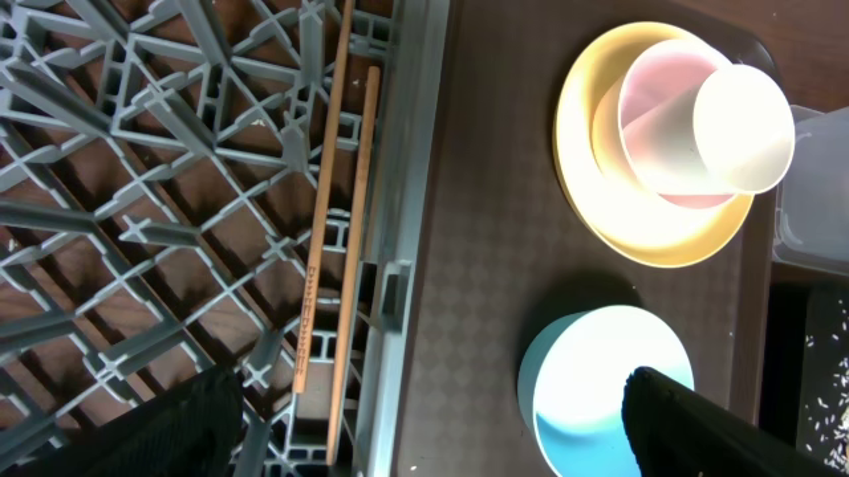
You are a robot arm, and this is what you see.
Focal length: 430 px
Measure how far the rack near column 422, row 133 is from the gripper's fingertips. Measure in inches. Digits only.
4.9
